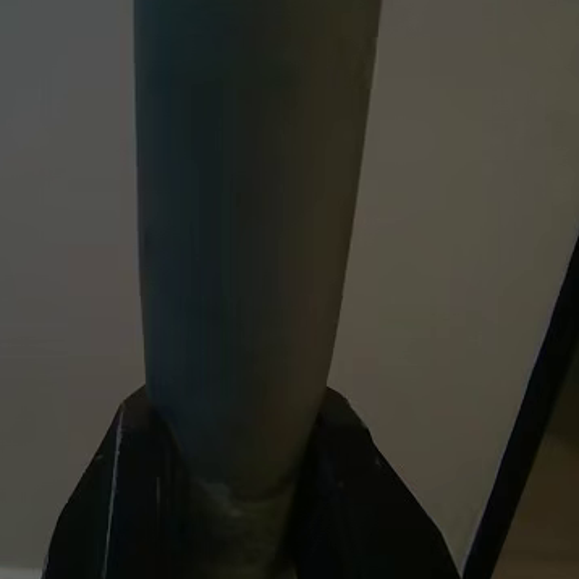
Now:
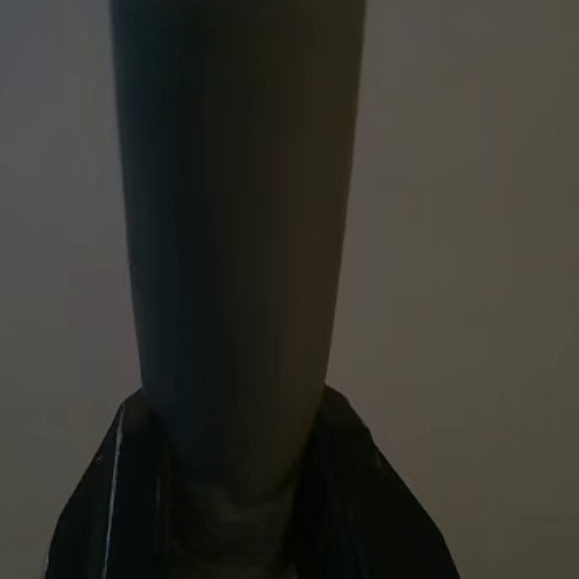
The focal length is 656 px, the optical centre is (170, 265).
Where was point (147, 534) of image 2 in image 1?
on the gripper
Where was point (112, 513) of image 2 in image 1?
on the gripper
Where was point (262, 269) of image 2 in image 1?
on the gripper
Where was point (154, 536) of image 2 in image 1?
on the gripper
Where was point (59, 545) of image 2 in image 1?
on the gripper
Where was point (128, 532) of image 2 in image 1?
on the gripper
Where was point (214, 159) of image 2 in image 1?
on the gripper
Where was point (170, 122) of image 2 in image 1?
on the gripper
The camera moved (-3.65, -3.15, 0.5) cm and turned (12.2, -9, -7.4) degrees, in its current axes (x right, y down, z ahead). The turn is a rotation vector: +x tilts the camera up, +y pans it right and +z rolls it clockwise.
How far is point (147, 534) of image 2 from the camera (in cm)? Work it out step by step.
In image 1: it moves with the camera, so can't triangulate
Depth: about 6.7 cm
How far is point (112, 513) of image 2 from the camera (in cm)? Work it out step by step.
In image 1: it moves with the camera, so can't triangulate
Depth: about 7.0 cm
